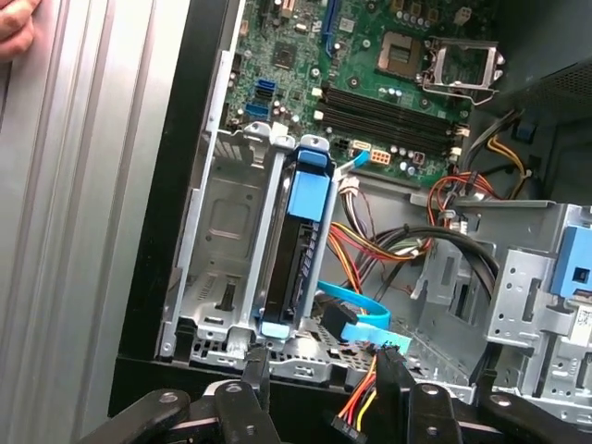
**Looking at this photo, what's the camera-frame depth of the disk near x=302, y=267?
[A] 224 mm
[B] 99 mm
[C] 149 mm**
A

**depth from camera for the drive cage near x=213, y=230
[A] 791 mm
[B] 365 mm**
B

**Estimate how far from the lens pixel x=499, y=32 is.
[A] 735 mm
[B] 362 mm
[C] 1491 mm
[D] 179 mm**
B

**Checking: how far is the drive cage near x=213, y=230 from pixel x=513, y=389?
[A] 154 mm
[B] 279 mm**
B

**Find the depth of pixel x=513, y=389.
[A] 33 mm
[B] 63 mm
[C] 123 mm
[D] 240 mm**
D

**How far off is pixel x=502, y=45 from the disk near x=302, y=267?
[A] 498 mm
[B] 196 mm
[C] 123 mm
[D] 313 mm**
D

